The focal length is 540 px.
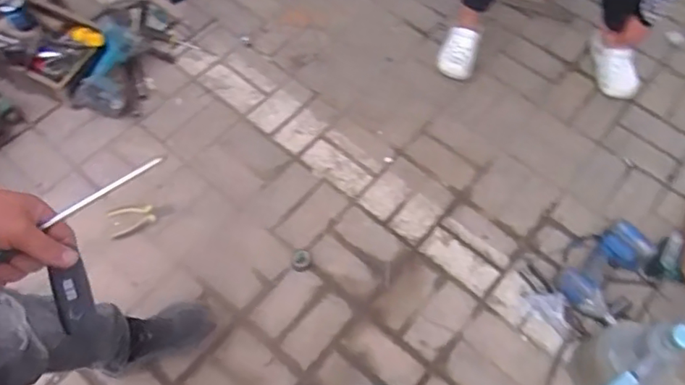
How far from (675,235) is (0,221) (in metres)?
1.360

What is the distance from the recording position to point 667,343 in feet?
3.023

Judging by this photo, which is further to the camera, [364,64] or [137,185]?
[364,64]

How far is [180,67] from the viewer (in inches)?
60.97

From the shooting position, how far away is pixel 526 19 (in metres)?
1.704

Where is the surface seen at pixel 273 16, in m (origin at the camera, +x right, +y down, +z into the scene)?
(-0.212, -0.542, 1.669)

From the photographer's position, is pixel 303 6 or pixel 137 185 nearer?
pixel 137 185

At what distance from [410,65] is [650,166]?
0.703 m

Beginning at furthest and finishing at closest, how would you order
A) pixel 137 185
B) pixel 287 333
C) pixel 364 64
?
pixel 364 64 → pixel 137 185 → pixel 287 333

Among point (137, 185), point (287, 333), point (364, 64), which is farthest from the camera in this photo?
point (364, 64)

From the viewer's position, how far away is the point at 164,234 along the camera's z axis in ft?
4.287

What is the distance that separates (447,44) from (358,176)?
49.0cm

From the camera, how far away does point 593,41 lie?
1.583 meters

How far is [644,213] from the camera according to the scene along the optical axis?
54.07 inches

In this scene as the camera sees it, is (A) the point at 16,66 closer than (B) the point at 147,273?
No

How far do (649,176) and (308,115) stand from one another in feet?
2.988

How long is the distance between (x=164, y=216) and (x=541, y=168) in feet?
3.187

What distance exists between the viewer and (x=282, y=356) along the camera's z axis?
1.193 meters

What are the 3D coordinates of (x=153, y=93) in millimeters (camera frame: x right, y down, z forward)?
(-517, -271, 1488)

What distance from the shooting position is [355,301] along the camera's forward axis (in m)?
1.244

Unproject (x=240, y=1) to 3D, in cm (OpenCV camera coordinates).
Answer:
(-31.8, -59.1, 168.4)

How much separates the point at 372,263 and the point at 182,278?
0.444 m

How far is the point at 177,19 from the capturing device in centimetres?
163.6
